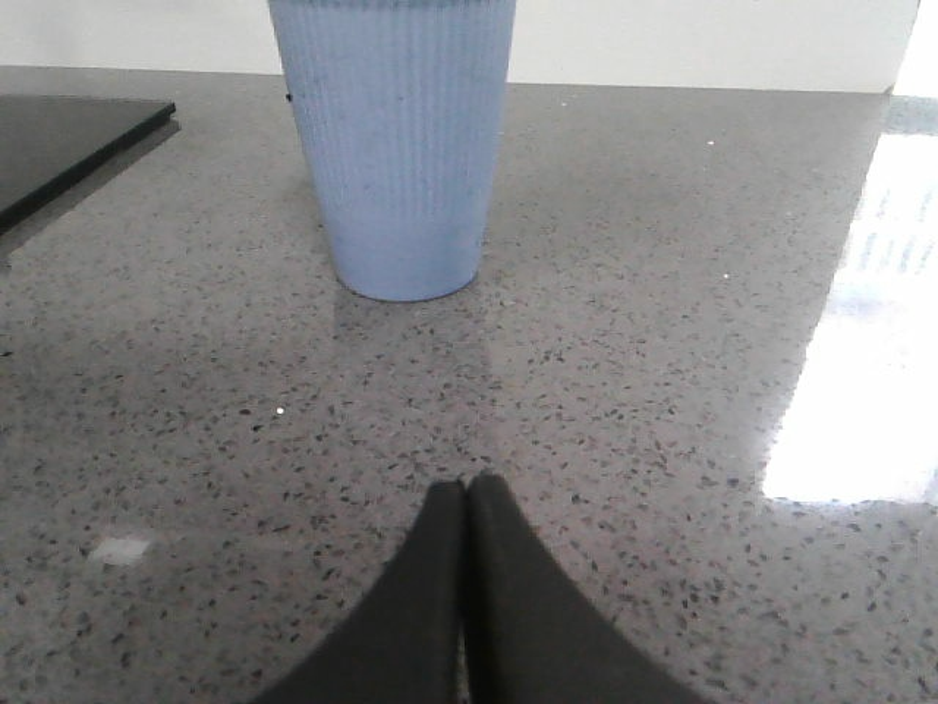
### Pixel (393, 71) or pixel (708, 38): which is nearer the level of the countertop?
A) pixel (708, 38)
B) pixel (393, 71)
A

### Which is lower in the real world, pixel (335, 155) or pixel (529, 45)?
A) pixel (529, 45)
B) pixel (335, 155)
A

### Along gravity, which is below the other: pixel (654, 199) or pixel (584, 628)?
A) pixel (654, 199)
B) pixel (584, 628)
A

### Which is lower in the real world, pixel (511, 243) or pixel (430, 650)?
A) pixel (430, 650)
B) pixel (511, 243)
B

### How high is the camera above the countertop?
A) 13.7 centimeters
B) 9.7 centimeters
A

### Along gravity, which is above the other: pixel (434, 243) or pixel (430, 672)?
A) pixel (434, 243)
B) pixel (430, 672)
B

